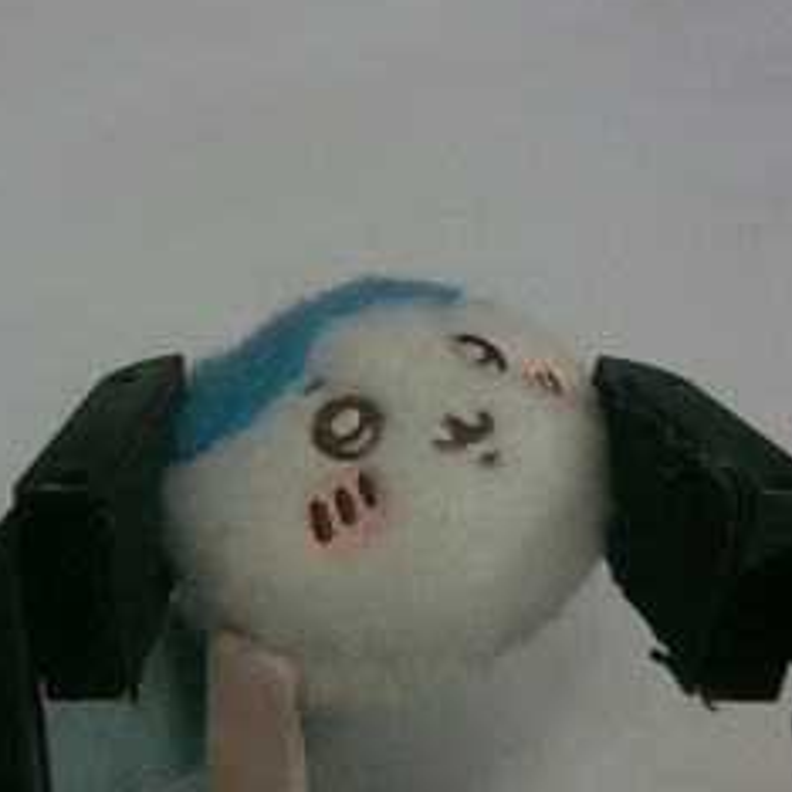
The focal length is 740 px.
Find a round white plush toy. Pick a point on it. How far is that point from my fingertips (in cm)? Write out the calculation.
Where the fingertips would meet: pixel (381, 435), depth ≈ 11.4 cm
Round white plush toy: pixel (384, 485), depth ≈ 7.2 cm
Forward = object depth - fingertip depth = 7.2 - 11.4 = -4.2 cm
Right of the fingertips ≈ -0.3 cm
Down from the fingertips ≈ 0.2 cm
Total distance = √(forward² + right² + down²) = √((-4.2)² + (-0.3)² + 0.2²) = 4.2 cm
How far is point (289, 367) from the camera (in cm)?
8.0
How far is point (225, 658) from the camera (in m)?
0.07
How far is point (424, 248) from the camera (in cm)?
20.7
